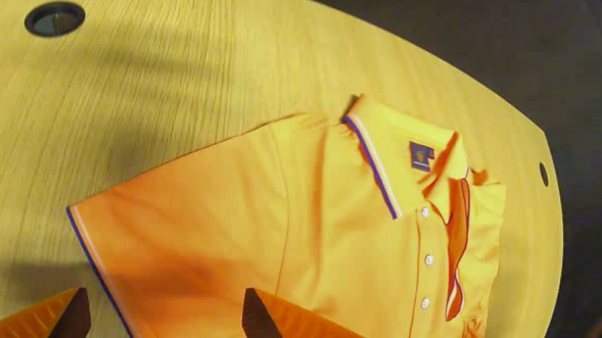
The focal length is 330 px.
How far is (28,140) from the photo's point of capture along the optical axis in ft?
0.510

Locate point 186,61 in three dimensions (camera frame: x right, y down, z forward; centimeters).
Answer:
(-8.9, -10.1, 24.4)

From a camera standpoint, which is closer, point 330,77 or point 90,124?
point 90,124

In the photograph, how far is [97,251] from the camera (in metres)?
0.156

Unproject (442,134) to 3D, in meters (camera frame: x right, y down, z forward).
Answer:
(0.177, -0.043, 0.371)

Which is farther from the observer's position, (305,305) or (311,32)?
(311,32)

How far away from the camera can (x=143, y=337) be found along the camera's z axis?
0.150m

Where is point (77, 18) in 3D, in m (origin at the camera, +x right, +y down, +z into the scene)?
(-0.182, -0.155, 0.208)

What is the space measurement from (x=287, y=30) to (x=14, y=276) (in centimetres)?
34.8

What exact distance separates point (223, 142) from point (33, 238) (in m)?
0.149

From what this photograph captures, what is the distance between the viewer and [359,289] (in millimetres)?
233

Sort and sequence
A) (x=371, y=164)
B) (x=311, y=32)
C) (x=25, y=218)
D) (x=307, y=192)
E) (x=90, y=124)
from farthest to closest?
(x=311, y=32) → (x=371, y=164) → (x=307, y=192) → (x=90, y=124) → (x=25, y=218)

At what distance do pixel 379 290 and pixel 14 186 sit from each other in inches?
10.91

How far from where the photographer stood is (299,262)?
22.2 cm

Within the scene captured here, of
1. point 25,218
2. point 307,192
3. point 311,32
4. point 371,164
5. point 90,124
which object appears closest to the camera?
point 25,218

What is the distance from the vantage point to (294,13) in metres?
0.345

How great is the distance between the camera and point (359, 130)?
0.289m

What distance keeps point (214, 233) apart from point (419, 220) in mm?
192

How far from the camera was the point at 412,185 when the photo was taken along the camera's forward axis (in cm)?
29.7

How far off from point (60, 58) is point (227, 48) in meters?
0.146

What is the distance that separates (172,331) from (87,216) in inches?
3.74

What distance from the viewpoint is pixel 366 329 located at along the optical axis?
0.741 feet

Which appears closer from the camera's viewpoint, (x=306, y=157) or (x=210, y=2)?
(x=306, y=157)
